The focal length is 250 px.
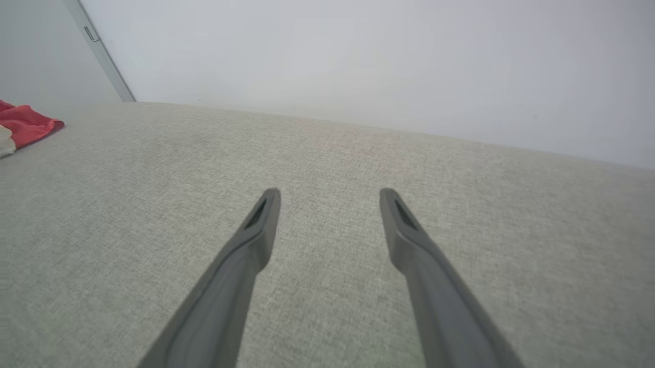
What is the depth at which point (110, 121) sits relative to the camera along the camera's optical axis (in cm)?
36.9

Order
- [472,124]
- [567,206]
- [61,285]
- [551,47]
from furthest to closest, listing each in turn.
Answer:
[472,124]
[551,47]
[567,206]
[61,285]

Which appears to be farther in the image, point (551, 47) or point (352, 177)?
point (551, 47)

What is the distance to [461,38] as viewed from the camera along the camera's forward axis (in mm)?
331

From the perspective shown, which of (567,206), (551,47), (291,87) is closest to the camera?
(567,206)

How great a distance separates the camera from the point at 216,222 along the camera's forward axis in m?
0.18

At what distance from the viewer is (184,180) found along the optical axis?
22.1 centimetres

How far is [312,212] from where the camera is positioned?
0.588 feet

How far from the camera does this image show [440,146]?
252 mm

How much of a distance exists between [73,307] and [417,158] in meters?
0.27

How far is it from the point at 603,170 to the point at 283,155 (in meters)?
0.29

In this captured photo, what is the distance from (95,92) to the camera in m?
0.64

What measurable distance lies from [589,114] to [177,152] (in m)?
0.52

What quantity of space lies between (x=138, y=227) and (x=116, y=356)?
0.292ft

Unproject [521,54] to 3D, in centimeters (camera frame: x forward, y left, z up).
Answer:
(31.4, -25.5, 16.7)

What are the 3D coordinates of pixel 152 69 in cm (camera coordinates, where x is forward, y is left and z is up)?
(62.1, 44.2, 28.7)

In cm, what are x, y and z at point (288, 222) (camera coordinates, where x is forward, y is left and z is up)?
(17.4, 2.6, -2.8)

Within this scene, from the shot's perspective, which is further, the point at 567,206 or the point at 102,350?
the point at 567,206

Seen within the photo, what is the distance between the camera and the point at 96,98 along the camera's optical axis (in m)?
0.65

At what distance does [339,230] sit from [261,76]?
0.44 meters

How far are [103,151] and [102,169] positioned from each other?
2.00 inches

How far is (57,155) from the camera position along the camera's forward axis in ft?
0.95

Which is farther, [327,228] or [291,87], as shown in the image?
[291,87]
